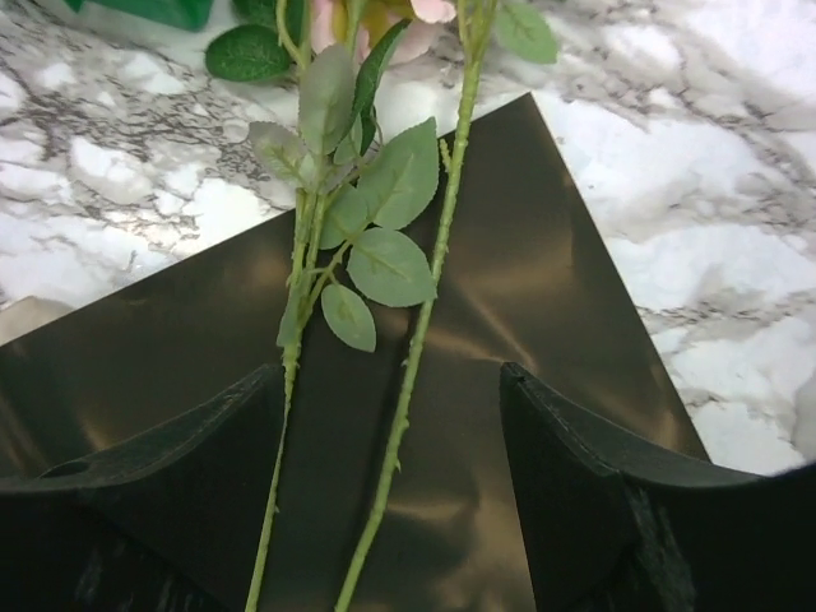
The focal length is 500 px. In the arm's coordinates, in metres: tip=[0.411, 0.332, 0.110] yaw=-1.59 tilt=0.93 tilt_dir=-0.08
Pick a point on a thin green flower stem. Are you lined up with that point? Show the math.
Thin green flower stem: at (482, 26)
Going straight down, the gripper lands at: (382, 360)
Gap right in the picture ≈ 0.045 m
Gap up in the picture ≈ 0.151 m
Picture right, in the arm's axes = (cos(yaw), sin(yaw)) = (cos(-1.59), sin(-1.59)) = (-0.019, -1.000)
Picture up, in the arm's axes = (-sin(yaw), cos(yaw)) = (1.000, -0.019)
Move = gap right * picture right + gap up * picture up = 0.045 * (-0.019, -1.000) + 0.151 * (1.000, -0.019) = (0.150, -0.048) m
Target = tip + move = (0.411, 0.332) + (0.150, -0.048) = (0.561, 0.284) m
Distance to move = sqrt(0.150^2 + (-0.048)^2) = 0.157 m
Lined up (within 0.02 m)? 0.157 >= 0.02, so no
